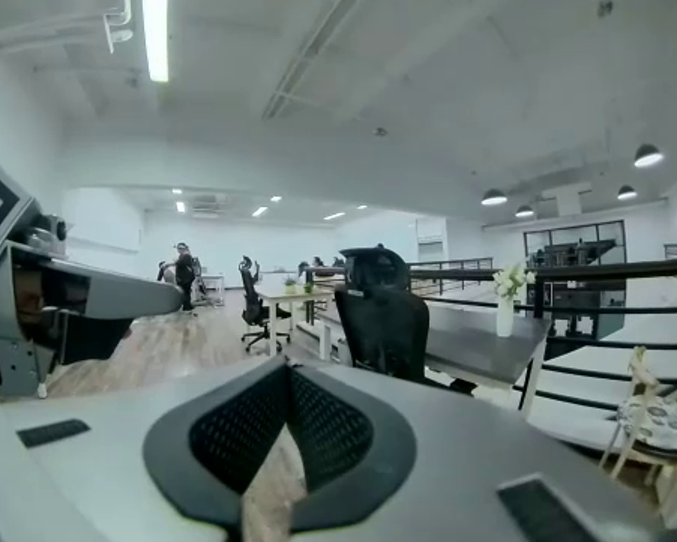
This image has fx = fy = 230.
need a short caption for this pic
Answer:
Open-plan office seen over a gripper
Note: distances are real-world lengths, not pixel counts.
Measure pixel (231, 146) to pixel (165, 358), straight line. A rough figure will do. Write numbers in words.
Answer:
two hundred eighty-seven centimetres
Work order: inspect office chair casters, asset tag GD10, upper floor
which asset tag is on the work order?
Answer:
GD10
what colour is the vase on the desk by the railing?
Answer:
White
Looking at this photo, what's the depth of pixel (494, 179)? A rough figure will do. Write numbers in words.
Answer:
four hundred fifty-three centimetres
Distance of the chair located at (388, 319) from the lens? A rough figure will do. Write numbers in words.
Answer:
eighty-two centimetres
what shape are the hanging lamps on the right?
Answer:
They're rounded domes, open at the bottom.
